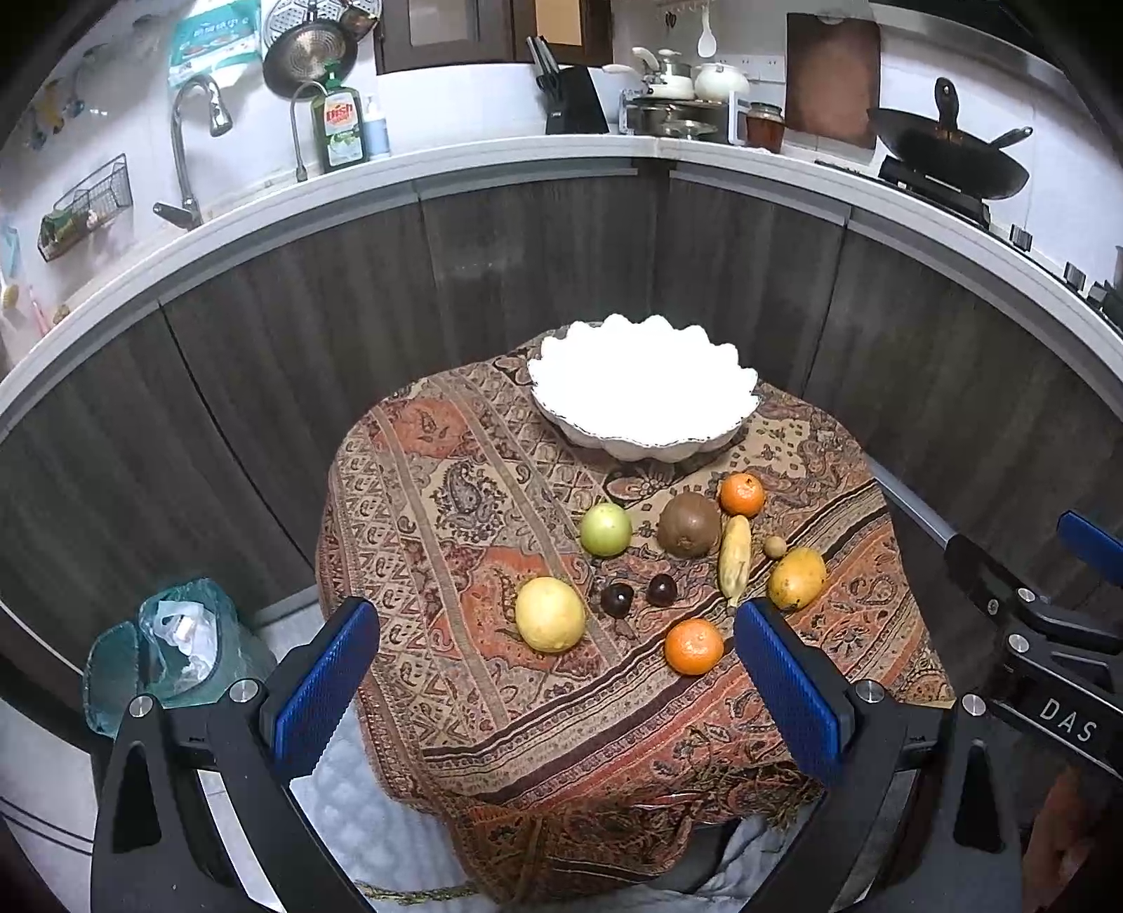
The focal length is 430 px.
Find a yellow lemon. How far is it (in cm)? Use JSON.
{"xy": [549, 614], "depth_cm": 30.9}
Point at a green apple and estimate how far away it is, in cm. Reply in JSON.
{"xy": [606, 529], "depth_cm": 38.0}
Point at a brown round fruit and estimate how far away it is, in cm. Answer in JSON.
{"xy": [688, 524], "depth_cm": 36.9}
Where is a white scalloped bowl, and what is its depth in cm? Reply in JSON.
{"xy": [641, 393], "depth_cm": 57.2}
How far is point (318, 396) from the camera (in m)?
0.597
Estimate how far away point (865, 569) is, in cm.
35.6
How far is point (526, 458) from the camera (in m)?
0.498
